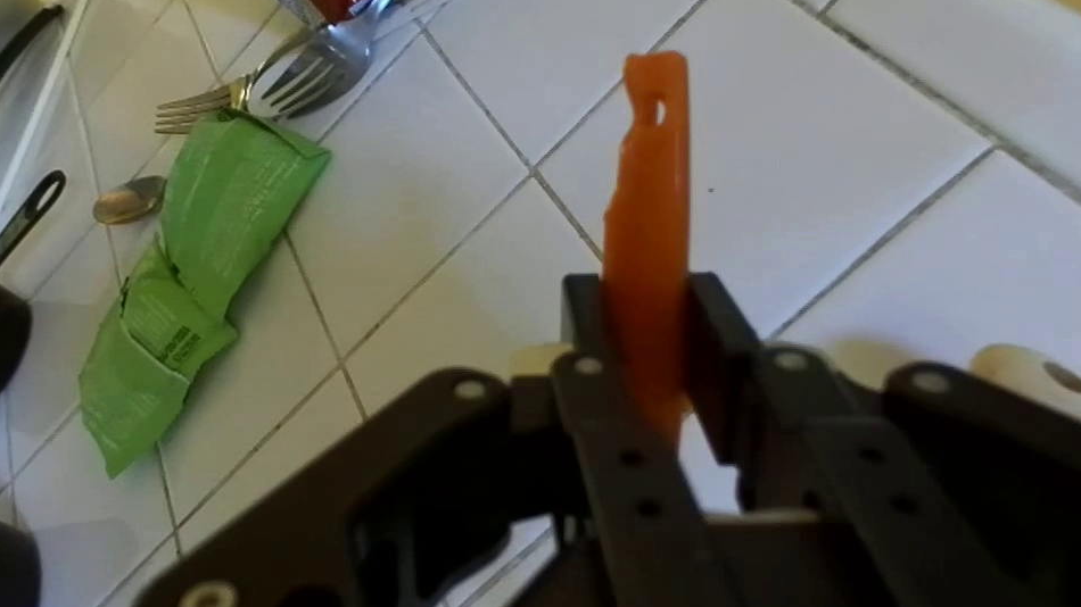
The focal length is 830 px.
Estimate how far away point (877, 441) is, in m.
0.101
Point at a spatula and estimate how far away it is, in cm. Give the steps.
Pixel: (654, 183)
Endpoints: (603, 247), (689, 248)
Size in pixels = √((689 − 603)² + (248 − 247)²) = 86 px
Actual size ≈ 1.6 cm
Distance = focal length × actual size ÷ size in pixels = 830 × 1.6 ÷ 86 = 15.4 cm
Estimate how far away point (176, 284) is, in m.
0.409
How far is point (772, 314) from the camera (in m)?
0.247
